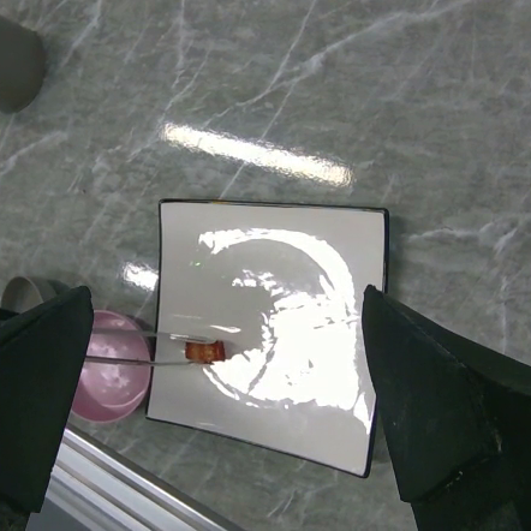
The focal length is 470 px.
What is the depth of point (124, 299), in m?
0.500
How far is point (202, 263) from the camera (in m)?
0.444
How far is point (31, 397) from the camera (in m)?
0.107
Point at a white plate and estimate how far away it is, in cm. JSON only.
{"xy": [268, 279], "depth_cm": 41.9}
